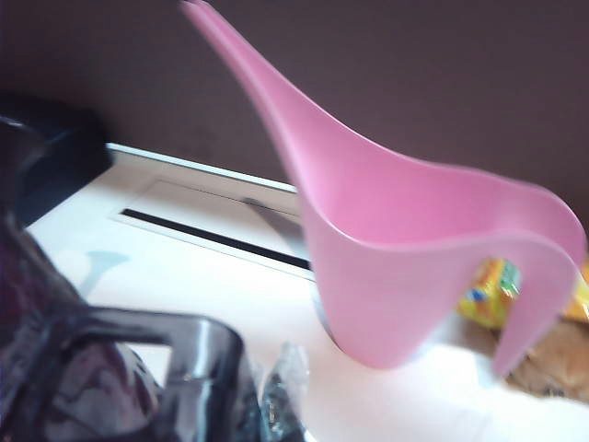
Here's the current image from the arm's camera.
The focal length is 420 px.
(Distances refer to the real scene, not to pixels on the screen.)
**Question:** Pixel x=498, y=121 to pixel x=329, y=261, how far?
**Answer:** 253 millimetres

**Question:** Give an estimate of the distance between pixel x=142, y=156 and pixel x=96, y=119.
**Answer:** 92 millimetres

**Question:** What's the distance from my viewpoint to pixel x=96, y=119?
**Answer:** 656 millimetres

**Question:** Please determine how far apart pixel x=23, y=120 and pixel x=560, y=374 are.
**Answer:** 772 millimetres

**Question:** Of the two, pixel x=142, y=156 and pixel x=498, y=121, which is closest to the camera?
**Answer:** pixel x=498, y=121

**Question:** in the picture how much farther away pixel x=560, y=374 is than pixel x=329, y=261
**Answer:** 67 millimetres

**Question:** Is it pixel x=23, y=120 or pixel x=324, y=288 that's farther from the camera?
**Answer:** pixel x=23, y=120

